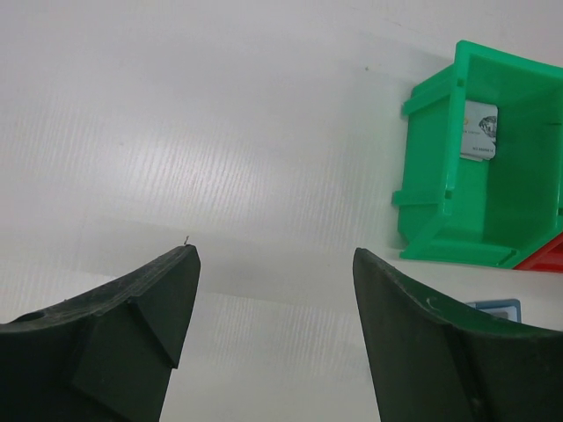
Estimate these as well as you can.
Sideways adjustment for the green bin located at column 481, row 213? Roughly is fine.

0.21 m to the right

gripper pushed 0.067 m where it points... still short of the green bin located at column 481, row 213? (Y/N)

Y

